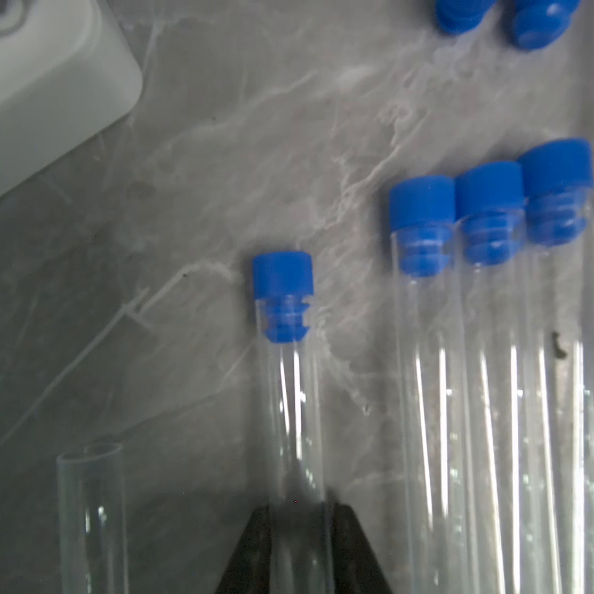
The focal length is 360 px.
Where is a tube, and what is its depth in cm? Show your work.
Location: (91, 476)
Opposite edges: (60, 543), (126, 540)
Size in pixels = √((126 − 60)² + (543 − 540)²) = 66 px
Real size ≈ 2.0 cm
Depth = focal length × real size ÷ size in pixels = 360 × 2.0 ÷ 66 = 10.9 cm
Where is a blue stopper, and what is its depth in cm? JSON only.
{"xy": [489, 187], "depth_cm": 8.3}
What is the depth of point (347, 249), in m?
0.097
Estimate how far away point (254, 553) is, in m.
0.076
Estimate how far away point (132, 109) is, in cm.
10.4
